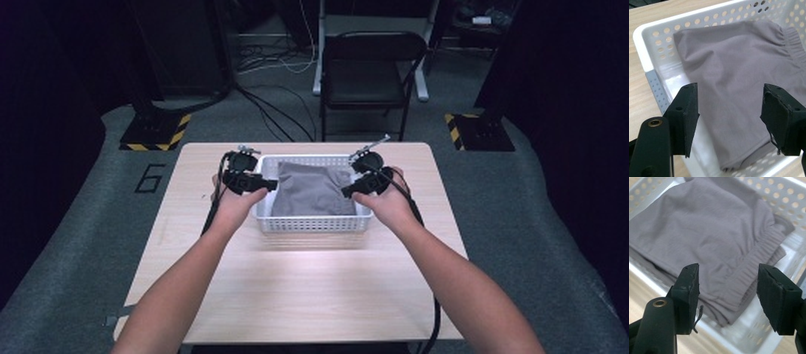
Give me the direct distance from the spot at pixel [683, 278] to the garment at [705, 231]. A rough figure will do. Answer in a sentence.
The garment at [705, 231] lies at a distance from the spot at pixel [683, 278] of about 17 cm.
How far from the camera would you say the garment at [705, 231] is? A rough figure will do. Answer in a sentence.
The depth of the garment at [705, 231] is 25 cm.
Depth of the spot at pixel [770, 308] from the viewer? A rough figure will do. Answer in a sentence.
The photo places the spot at pixel [770, 308] at a depth of 8 cm.
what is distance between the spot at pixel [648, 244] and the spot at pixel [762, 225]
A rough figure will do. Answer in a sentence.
The distance of the spot at pixel [648, 244] from the spot at pixel [762, 225] is about 17 cm.
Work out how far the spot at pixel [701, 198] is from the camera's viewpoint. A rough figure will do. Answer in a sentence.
The spot at pixel [701, 198] lies at roughly 25 cm from the camera.
